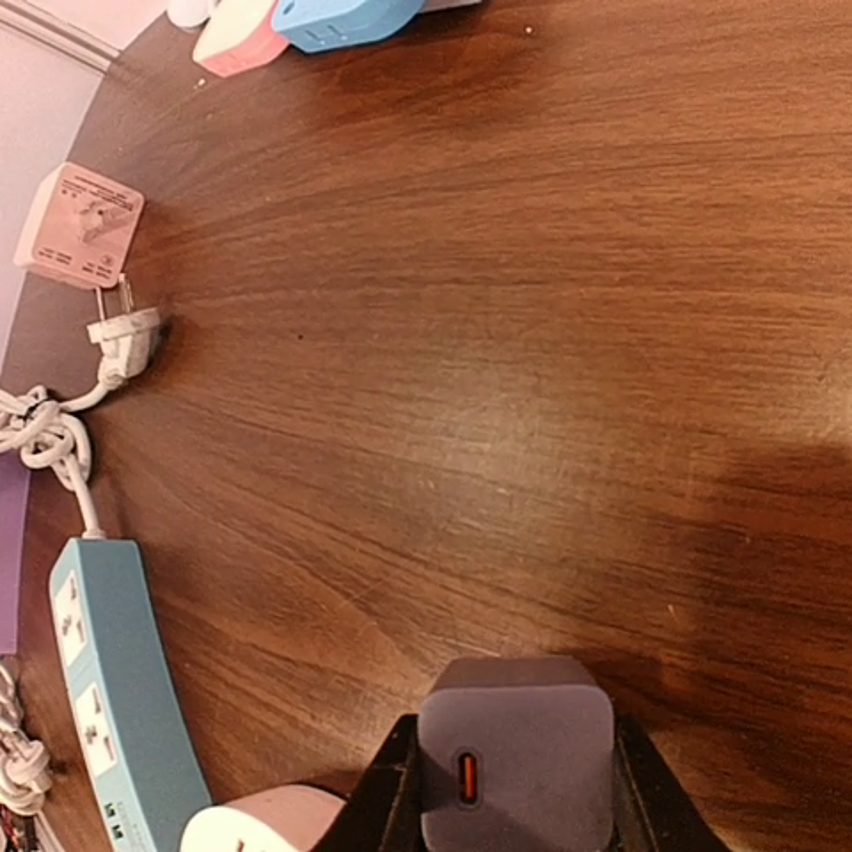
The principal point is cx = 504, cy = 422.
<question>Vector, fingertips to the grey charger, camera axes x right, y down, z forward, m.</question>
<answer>[0.000, -0.011, -0.015]</answer>
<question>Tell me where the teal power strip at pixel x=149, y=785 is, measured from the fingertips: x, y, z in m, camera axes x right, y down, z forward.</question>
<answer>[-0.129, 0.077, 0.072]</answer>
